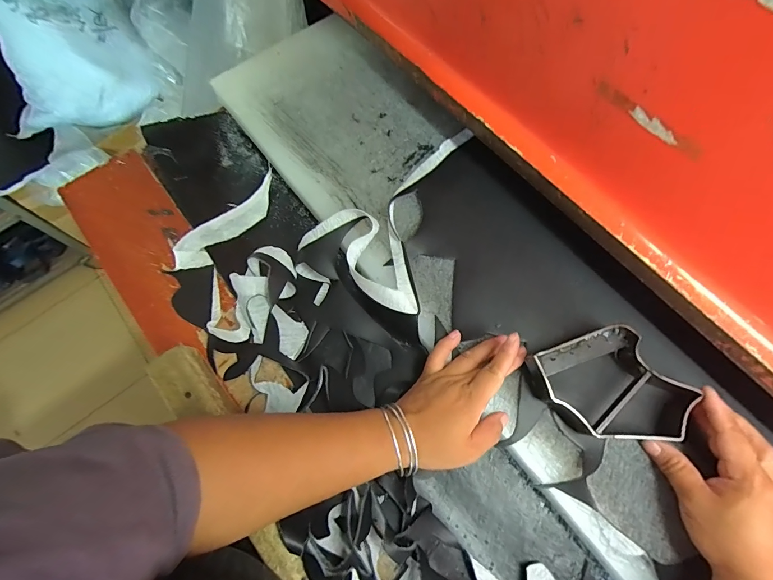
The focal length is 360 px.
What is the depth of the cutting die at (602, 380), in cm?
35.4
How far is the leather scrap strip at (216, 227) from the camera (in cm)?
46.2
